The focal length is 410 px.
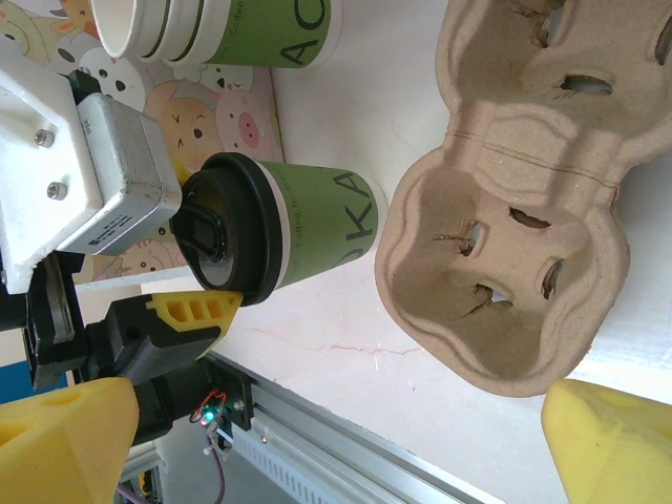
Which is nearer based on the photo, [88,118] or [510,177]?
[88,118]

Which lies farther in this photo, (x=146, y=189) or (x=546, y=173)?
(x=546, y=173)

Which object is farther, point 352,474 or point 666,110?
point 352,474

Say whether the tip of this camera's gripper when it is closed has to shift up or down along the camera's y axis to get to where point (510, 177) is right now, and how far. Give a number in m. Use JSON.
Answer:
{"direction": "up", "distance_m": 0.064}

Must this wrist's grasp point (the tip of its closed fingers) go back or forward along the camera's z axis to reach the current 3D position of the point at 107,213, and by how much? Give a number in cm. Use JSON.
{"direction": "forward", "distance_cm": 3.3}

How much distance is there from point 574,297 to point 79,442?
0.16m

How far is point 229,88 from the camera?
12.80 inches

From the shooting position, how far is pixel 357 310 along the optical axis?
1.073 feet

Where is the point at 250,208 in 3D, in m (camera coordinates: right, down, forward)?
(-0.041, -0.022, 0.205)

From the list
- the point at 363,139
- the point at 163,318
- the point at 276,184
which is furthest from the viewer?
the point at 363,139

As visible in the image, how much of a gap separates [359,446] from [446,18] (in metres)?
0.32

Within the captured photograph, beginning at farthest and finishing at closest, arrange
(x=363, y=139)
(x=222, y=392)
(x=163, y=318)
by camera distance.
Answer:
(x=222, y=392), (x=363, y=139), (x=163, y=318)

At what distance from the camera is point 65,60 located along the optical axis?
249 mm

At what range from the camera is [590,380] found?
20.7 centimetres

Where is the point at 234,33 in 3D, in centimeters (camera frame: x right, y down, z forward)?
(-5.8, -12.9, 24.1)

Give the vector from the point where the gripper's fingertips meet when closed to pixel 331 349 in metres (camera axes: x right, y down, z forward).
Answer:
(-0.004, 0.051, 0.266)

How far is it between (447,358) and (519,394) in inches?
1.43

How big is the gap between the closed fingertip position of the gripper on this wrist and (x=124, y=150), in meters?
0.10

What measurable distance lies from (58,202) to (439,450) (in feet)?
0.90

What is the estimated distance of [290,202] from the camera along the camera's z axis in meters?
0.22

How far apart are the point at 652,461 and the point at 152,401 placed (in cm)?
50.0

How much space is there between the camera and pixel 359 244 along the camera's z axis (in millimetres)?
270

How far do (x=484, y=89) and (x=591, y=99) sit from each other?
1.68 inches

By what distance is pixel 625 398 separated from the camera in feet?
0.26

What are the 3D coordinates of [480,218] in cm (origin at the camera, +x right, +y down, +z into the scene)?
(8.0, -1.8, 22.4)

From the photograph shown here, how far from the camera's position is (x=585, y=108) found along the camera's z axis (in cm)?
16.0

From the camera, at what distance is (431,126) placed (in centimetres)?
25.4
